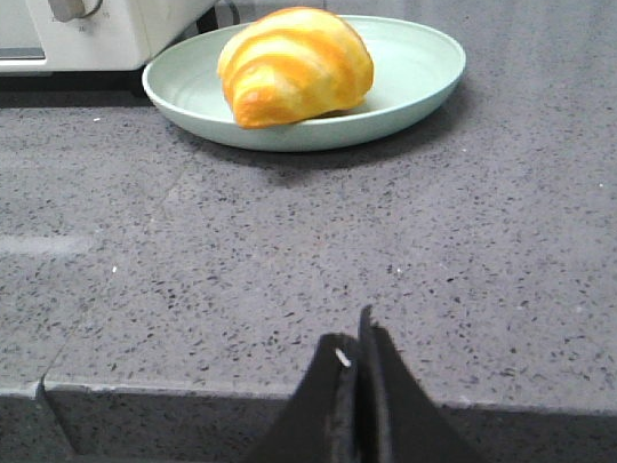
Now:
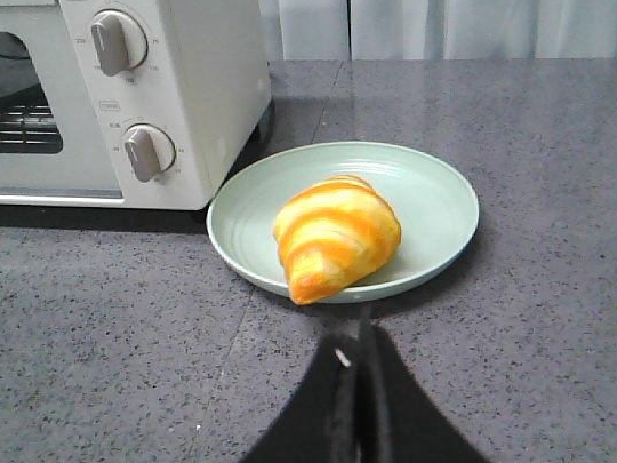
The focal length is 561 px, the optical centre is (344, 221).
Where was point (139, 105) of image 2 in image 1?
out of view
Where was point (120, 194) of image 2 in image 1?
[41, 54]
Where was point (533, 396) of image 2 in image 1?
[536, 226]
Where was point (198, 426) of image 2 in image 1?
[115, 268]
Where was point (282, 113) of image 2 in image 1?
[246, 15]
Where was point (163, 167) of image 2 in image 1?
[88, 9]
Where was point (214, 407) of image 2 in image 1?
[137, 250]
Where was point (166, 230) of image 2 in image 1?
[100, 104]
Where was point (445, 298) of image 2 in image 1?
[426, 149]
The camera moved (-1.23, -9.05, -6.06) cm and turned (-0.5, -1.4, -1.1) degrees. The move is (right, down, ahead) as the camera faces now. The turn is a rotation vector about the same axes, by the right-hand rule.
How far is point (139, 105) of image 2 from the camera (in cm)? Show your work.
In image 1: out of view, so can't triangulate
Depth by eye: about 36.7 cm
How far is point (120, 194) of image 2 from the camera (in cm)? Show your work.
In image 1: (41, 54)
Lens distortion: small
With the camera's turn undone = (41, 54) rotated by (0.5, 1.4, 1.1) degrees = (61, 45)
Parallax in y = 45 - 194 = -149 px
Pixels from centre = 45 - 221 = -176 px
Depth = (focal length * move down - pixels from centre * move ahead) / parallax = (561 * (-9.05) - (-176) * (-6.06)) / (-149) = (-5077.05 - 1066.56) / (-149) = -6143.61 / (-149) = 41.2 cm
